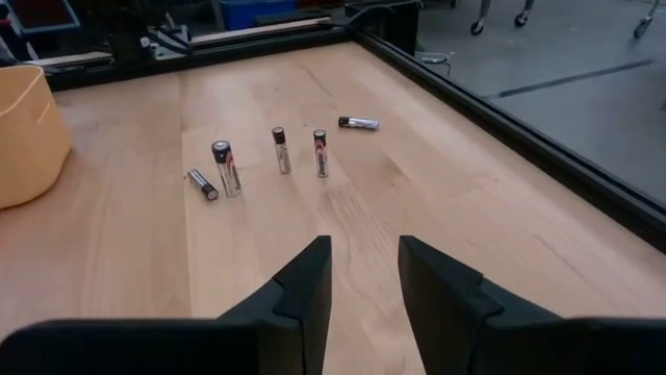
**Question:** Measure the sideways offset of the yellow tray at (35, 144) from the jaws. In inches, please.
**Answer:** left 10.5 in

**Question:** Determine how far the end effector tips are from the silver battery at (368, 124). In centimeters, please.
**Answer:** 26.4 cm

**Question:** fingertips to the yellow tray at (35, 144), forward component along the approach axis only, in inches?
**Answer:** 7.2 in

